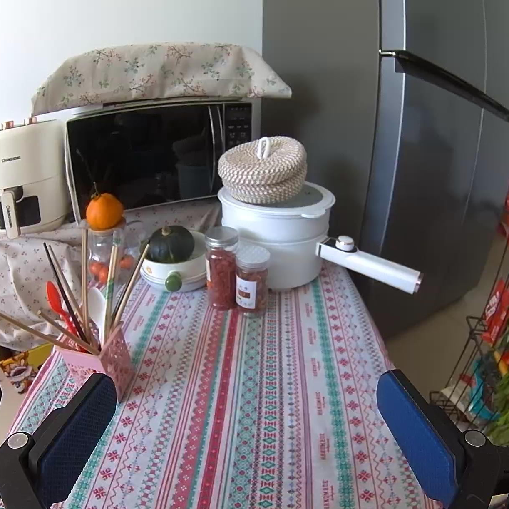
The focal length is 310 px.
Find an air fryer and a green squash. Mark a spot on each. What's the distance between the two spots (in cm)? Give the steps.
Air fryer: at (23, 178), depth ≈ 56.3 cm
Green squash: at (172, 258), depth ≈ 59.5 cm
Gap across the image ≈ 44.5 cm
Depth gap = 59.5 − 56.3 = 3.2 cm
Total distance = √(gap across the image² + depth gap²) = √(44.5² + 3.2²) = 44.6 cm
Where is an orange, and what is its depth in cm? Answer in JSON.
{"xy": [104, 211], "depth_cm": 55.9}
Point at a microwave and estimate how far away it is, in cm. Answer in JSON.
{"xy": [159, 154], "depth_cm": 65.6}
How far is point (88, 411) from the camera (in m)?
0.08
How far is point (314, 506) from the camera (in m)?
0.27
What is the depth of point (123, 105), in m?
0.55
